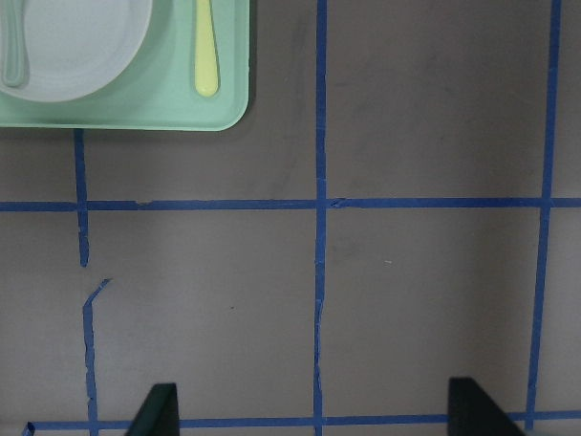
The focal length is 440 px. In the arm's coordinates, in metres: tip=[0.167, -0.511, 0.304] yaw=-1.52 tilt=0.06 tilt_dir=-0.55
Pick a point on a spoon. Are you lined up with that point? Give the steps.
Spoon: pixel (14, 61)
Spot straight below the gripper: (281, 270)
Offset right in the picture ~ -0.254 m
Offset up in the picture ~ 0.215 m
Picture right, in the arm's axes = (cos(yaw), sin(yaw)) = (cos(-1.52), sin(-1.52)) = (0.051, -0.999)
Picture up, in the arm's axes = (-sin(yaw), cos(yaw)) = (0.999, 0.051)
Move = offset right * picture right + offset up * picture up = -0.254 * (0.051, -0.999) + 0.215 * (0.999, 0.051) = (0.202, 0.265) m
Goal = tip + move = (0.167, -0.511) + (0.202, 0.265) = (0.369, -0.246) m
Distance to move = sqrt(0.202**2 + 0.265**2) = 0.333 m
Lined up (within 0.02 m)? 0.333 >= 0.02, so no
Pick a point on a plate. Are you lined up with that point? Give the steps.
Plate: pixel (82, 42)
Spot straight below the gripper: (281, 270)
Offset right in the picture ~ -0.188 m
Offset up in the picture ~ 0.233 m
Picture right, in the arm's axes = (cos(yaw), sin(yaw)) = (cos(-1.52), sin(-1.52)) = (0.051, -0.999)
Picture up, in the arm's axes = (-sin(yaw), cos(yaw)) = (0.999, 0.051)
Move = offset right * picture right + offset up * picture up = -0.188 * (0.051, -0.999) + 0.233 * (0.999, 0.051) = (0.223, 0.200) m
Goal = tip + move = (0.167, -0.511) + (0.223, 0.200) = (0.390, -0.311) m
Distance to move = sqrt(0.223**2 + 0.200**2) = 0.300 m
Lined up (within 0.02 m)? 0.300 >= 0.02, so no
